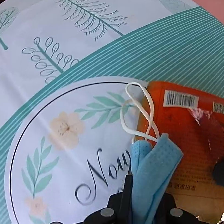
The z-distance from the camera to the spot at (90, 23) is 18.7 cm.
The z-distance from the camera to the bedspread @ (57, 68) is 16.0 cm.
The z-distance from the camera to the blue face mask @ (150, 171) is 8.0 cm.
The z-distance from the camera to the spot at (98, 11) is 19.8 cm.
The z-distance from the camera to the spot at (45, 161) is 12.8 cm.
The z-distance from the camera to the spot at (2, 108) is 14.2 cm.
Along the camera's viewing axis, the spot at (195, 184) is 9.4 cm out.
